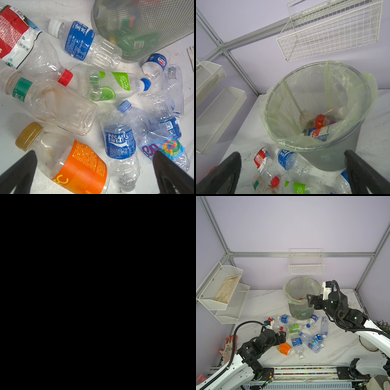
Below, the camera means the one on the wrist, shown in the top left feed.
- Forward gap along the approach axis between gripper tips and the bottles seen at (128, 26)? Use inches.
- Close to 8 in.
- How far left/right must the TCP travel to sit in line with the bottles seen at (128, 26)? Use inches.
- Approximately 3 in to the right.
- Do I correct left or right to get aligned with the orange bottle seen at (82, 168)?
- Left, that's it.
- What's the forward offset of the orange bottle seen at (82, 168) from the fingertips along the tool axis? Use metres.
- Roughly 0.05 m.
